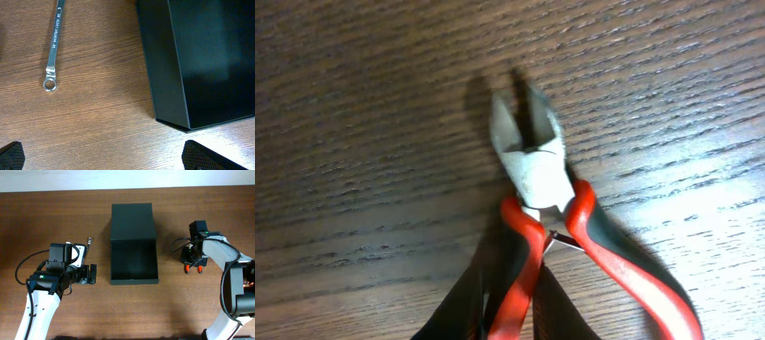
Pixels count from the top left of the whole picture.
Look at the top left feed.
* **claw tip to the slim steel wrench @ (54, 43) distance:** 18 centimeters
